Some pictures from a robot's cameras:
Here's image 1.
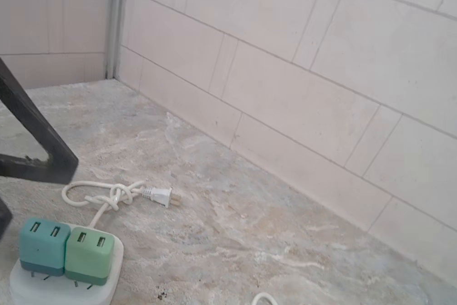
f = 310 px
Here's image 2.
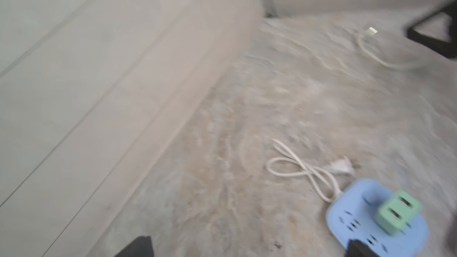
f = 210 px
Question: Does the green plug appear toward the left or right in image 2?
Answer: right

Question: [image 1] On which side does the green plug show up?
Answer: left

